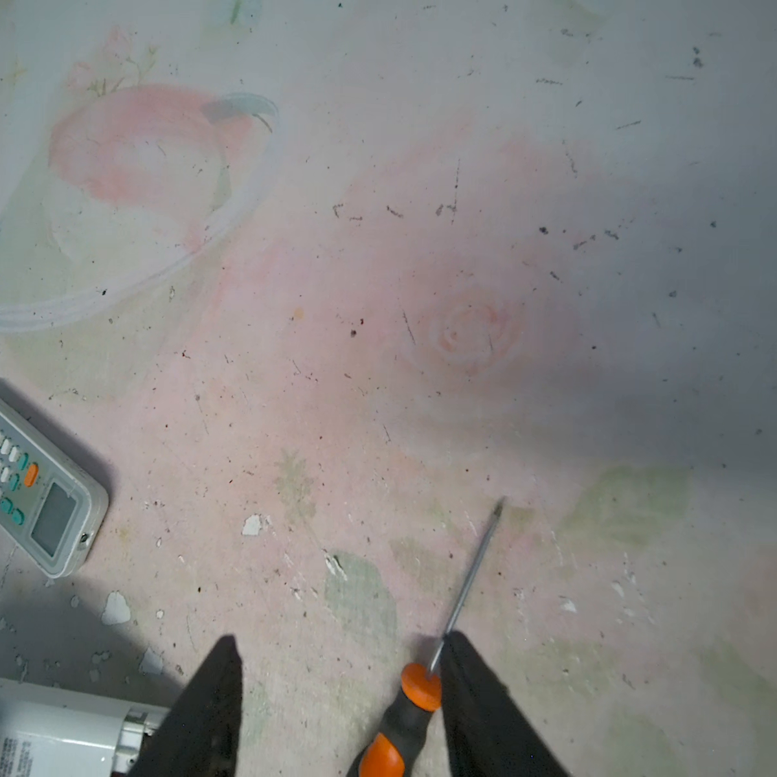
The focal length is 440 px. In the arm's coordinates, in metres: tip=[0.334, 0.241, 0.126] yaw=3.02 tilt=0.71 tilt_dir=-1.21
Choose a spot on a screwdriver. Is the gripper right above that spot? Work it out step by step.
Screwdriver: at (391, 754)
Spot straight below the gripper: (423, 561)
Gap right in the image ≈ -0.012 m
Gap up in the image ≈ -0.067 m
Image right, in the arm's axes = (cos(yaw), sin(yaw)) = (cos(3.02), sin(3.02)) = (-0.993, 0.121)
Image up, in the arm's axes = (-sin(yaw), cos(yaw)) = (-0.121, -0.993)
Move = gap right × image right + gap up × image up = -0.012 × (-0.993, 0.121) + (-0.067) × (-0.121, -0.993) = (0.020, 0.065) m
Goal = tip + move = (0.334, 0.241) + (0.020, 0.065) = (0.354, 0.306) m
Length of the move = √(0.020² + 0.065²) = 0.068 m
Lined up (within 0.02 m)? 0.068 ≥ 0.02, so no
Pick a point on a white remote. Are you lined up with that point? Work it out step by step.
White remote: at (33, 489)
Spot straight below the gripper: (423, 561)
Gap right in the image ≈ -0.228 m
Gap up in the image ≈ 0.030 m
Image right, in the arm's axes = (cos(yaw), sin(yaw)) = (cos(3.02), sin(3.02)) = (-0.993, 0.121)
Image up, in the arm's axes = (-sin(yaw), cos(yaw)) = (-0.121, -0.993)
Move = gap right × image right + gap up × image up = -0.228 × (-0.993, 0.121) + 0.030 × (-0.121, -0.993) = (0.223, -0.057) m
Goal = tip + move = (0.334, 0.241) + (0.223, -0.057) = (0.557, 0.184) m
Length of the move = √(0.223² + (-0.057)²) = 0.230 m
Lined up (within 0.02 m)? 0.230 ≥ 0.02, so no
